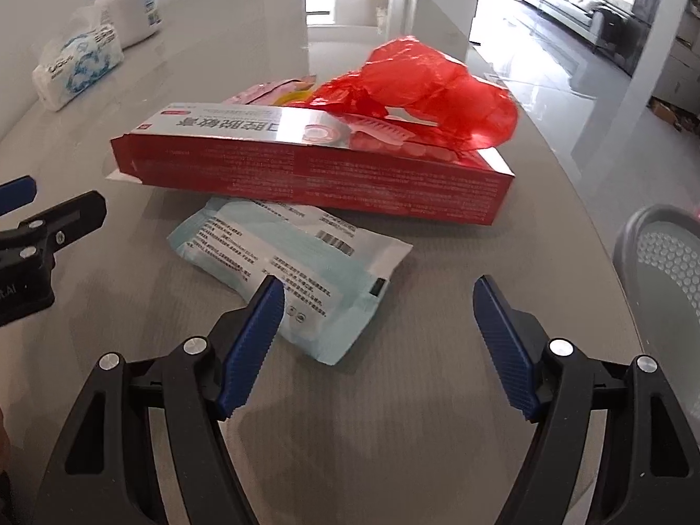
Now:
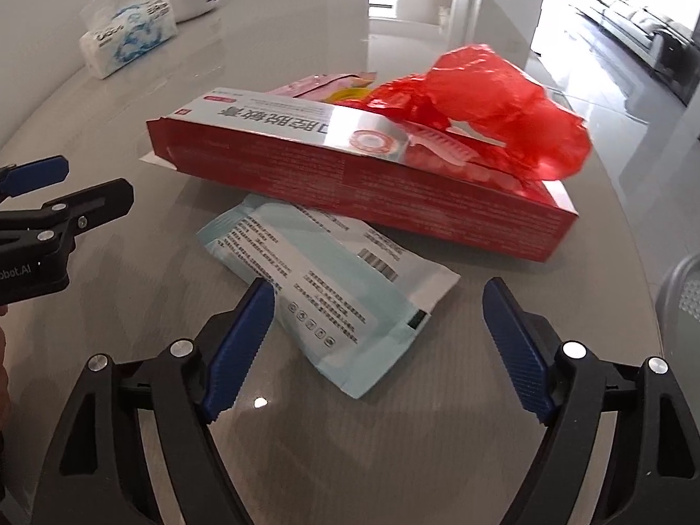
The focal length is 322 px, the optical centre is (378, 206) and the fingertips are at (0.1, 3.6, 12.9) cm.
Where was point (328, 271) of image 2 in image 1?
[291, 254]
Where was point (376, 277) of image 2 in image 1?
[335, 254]
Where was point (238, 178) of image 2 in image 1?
[200, 182]
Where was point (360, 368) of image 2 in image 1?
[332, 338]
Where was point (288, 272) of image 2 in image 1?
[254, 259]
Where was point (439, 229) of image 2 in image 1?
[387, 205]
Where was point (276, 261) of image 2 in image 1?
[242, 251]
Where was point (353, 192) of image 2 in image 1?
[305, 180]
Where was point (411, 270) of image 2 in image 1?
[366, 244]
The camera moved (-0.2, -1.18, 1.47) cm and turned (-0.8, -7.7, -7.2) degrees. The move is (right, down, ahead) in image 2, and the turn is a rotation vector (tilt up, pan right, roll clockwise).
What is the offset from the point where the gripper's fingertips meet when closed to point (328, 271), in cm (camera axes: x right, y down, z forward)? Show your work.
Same point in image 1: (291, 254)
Lens distortion: small
With the camera's turn undone = (291, 254) rotated by (0.8, 7.7, 7.2) degrees = (331, 240)
Disparity in y = 240 − 271 = -31 px
Pixels from centre = 240 − 206 = 34 px
Depth = (focal length × move down − pixels from centre × move ahead) ÷ disparity = (322 × (-1.18) − 34 × 1.47) ÷ (-31) = (-379.96 − 49.98) ÷ (-31) = -429.94 ÷ (-31) = 13.9 cm
Right of the camera = (x − centre x) × depth ÷ focal length = (328 − 378) × 13.9 ÷ 322 = -2.2 cm
Down from the camera = (y − centre y) × depth ÷ focal length = (271 − 206) × 13.9 ÷ 322 = 2.8 cm
Offset = (right, down, depth) − fingertips = (-2.2, 2.8, 13.9) − (0.1, 3.6, 12.9) = (-2.3, -0.8, 1.0) cm
Is that point where the fingertips would close? maybe
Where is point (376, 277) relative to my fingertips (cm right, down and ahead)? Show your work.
Same point in image 1: (335, 254)
Lens distortion: small
With the camera's turn undone = (335, 254) rotated by (0.8, 7.7, 7.2) degrees = (373, 246)
Disparity in y = 246 − 277 = -31 px
Pixels from centre = 246 − 206 = 40 px
Depth = (focal length × move down − pixels from centre × move ahead) ÷ disparity = (322 × (-1.18) − 40 × 1.47) ÷ (-31) = (-379.96 − 58.8) ÷ (-31) = -438.76 ÷ (-31) = 14.2 cm
Right of the camera = (x − centre x) × depth ÷ focal length = (376 − 378) × 14.2 ÷ 322 = -0.1 cm
Down from the camera = (y − centre y) × depth ÷ focal length = (277 − 206) × 14.2 ÷ 322 = 3.1 cm
Offset = (right, down, depth) − fingertips = (-0.1, 3.1, 14.2) − (0.1, 3.6, 12.9) = (-0.2, -0.5, 1.3) cm
Is that point where the fingertips would close? maybe
